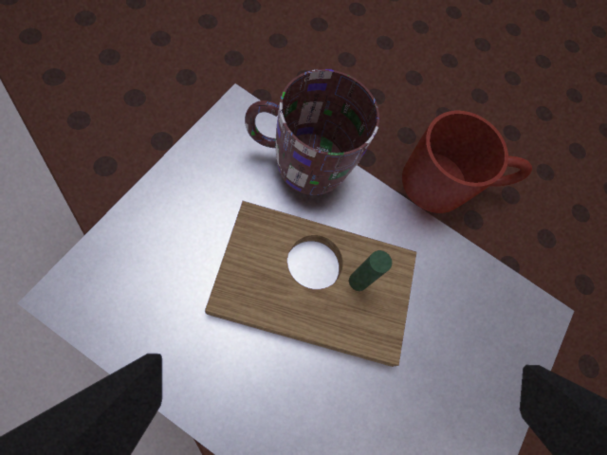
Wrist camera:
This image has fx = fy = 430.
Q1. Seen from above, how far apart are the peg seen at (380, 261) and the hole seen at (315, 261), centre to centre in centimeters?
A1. about 4.3 cm

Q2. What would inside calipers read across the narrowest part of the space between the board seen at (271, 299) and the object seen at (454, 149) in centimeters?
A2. about 5.4 cm

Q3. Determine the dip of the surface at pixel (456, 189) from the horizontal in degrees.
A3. about 88°

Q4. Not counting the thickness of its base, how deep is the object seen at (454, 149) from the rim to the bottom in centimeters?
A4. about 6.6 cm

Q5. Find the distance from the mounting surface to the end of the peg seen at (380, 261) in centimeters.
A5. about 6.4 cm

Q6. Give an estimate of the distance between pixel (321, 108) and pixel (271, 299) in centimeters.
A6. about 19.0 cm

